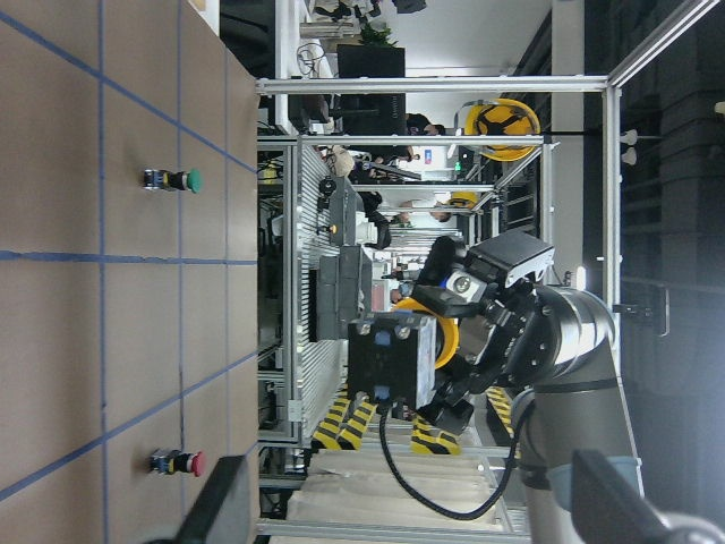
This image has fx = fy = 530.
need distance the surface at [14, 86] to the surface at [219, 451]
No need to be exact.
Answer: 84 cm.
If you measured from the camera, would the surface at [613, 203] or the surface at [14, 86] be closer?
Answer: The surface at [14, 86].
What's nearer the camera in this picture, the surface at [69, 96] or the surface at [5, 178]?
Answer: The surface at [5, 178].
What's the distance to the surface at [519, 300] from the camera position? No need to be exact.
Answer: 36 cm.
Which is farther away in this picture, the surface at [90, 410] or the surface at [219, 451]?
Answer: The surface at [219, 451].
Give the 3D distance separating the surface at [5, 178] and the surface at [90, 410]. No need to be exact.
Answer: 31 cm.
